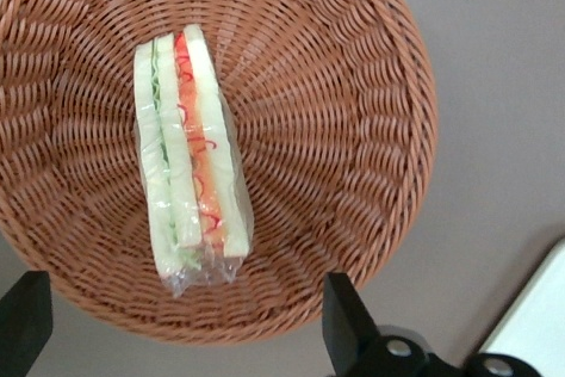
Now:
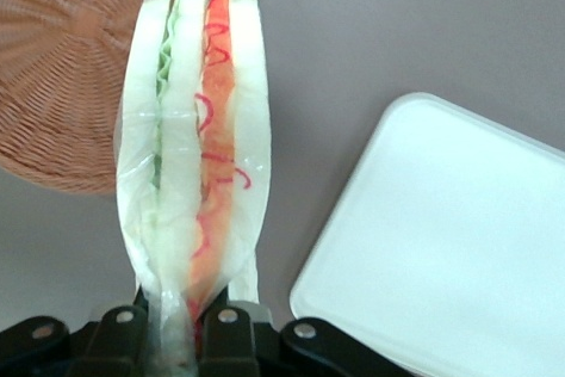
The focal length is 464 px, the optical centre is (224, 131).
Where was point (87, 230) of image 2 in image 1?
[162, 365]
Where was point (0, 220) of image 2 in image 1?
[52, 348]
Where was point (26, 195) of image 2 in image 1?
[89, 320]
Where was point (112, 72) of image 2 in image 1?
hidden
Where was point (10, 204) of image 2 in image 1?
[66, 330]
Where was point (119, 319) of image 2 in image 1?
on the gripper
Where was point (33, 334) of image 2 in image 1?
on the gripper
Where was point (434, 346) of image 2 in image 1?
out of view
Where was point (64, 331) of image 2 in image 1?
on the gripper
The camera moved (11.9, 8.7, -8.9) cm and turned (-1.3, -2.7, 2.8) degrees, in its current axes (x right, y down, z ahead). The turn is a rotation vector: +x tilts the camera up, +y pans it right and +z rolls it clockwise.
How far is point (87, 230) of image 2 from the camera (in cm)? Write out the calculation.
In image 1: (162, 365)
Lens distortion: small
With the camera's turn undone = (162, 365) rotated by (1.3, 2.7, -2.8) degrees = (196, 353)
Parallax in y = 353 - 230 = 123 px
Pixels from centre = 353 - 131 = 222 px
Depth = (focal length · move down - pixels from centre · move ahead) / parallax = (464 · 8.7 - 222 · (-8.9)) / 123 = (4036.8 - (-1975.8)) / 123 = 6012.6 / 123 = 48.9 cm
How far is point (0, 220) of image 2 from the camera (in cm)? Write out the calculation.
In image 1: (52, 348)
Lens distortion: small
With the camera's turn undone = (52, 348) rotated by (1.3, 2.7, -2.8) degrees = (88, 339)
Parallax in y = 339 - 220 = 119 px
Pixels from centre = 339 - 131 = 208 px
Depth = (focal length · move down - pixels from centre · move ahead) / parallax = (464 · 8.7 - 208 · (-8.9)) / 119 = (4036.8 - (-1851.2)) / 119 = 5888 / 119 = 49.5 cm
